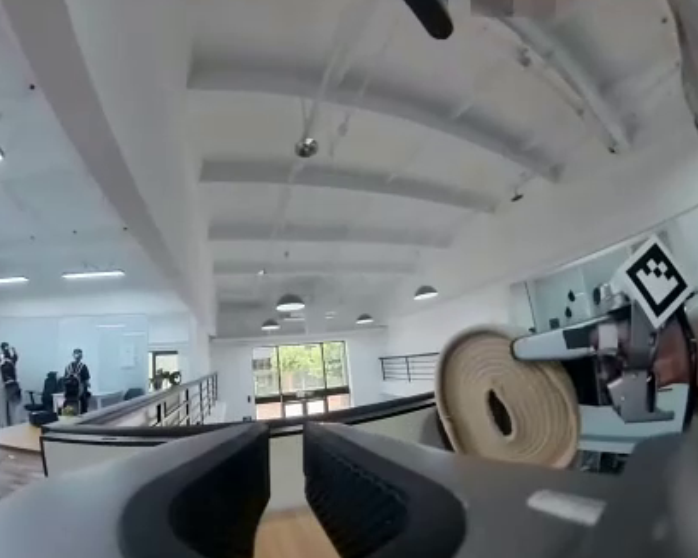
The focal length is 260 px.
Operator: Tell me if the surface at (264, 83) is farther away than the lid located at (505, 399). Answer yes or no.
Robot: yes
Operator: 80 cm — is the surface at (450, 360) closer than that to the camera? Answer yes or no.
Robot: yes
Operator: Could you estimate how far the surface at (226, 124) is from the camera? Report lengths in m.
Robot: 2.556 m
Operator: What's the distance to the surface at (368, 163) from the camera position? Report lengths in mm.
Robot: 3856 mm
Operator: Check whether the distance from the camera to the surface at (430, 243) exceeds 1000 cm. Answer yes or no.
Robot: no
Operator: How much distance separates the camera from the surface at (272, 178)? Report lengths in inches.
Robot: 137.4 in
